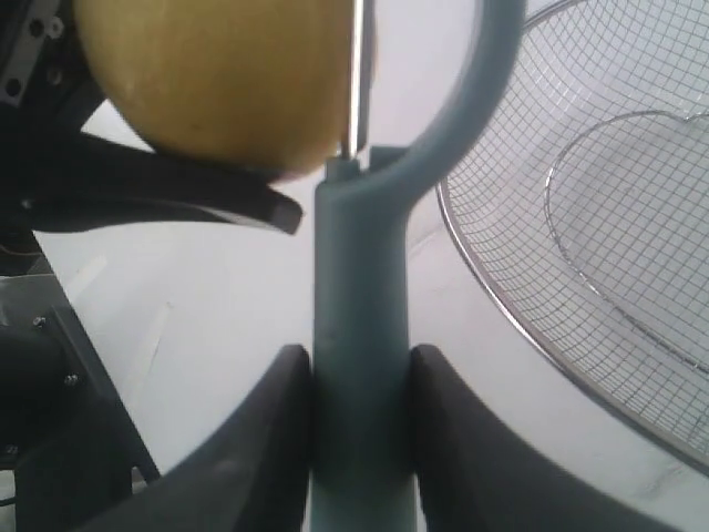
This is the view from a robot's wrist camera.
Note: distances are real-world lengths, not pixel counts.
Operator: Based on this photo, what's the distance between point [93, 276] and point [174, 454]?
Robot: about 0.185 m
Operator: Between point [135, 417] and point [130, 33], how far is it?
Robot: about 0.372 m
Operator: Point [700, 150]: less than 0.2 m from camera?
Robot: no
Operator: How far from point [700, 150] is point [443, 185]?
Robot: about 0.143 m
Operator: What's the z-distance of point [443, 185] from the camera?
Robot: about 0.291 m
